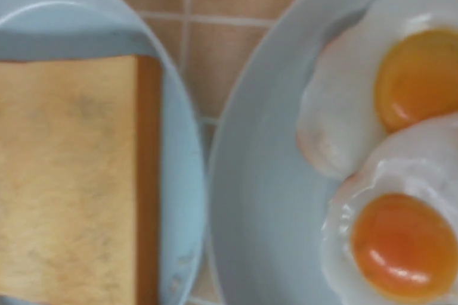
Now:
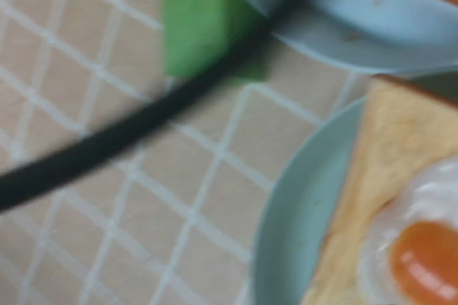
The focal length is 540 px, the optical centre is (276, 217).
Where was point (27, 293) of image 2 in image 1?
out of view
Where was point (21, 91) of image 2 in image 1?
out of view
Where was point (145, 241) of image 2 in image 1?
out of view
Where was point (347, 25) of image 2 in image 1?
out of view
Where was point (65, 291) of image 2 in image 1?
out of view
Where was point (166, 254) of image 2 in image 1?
out of view
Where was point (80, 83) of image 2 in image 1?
out of view
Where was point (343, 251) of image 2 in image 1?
out of view
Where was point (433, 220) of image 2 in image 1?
out of view
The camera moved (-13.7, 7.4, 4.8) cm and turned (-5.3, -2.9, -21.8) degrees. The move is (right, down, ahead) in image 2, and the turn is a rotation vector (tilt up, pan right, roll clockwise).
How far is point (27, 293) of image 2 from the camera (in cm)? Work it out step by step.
Same point in image 1: out of view, so can't triangulate
Depth by eye ≈ 37.1 cm
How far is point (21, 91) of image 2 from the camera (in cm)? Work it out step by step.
Same point in image 1: out of view, so can't triangulate
Depth by eye ≈ 35.5 cm
